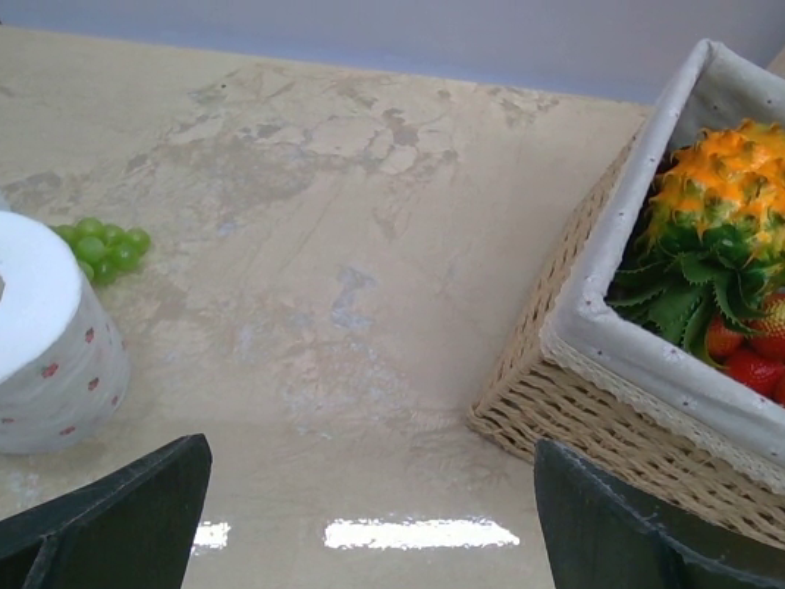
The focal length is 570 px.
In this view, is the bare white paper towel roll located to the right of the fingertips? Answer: nope
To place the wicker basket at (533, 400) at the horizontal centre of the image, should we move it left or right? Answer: left
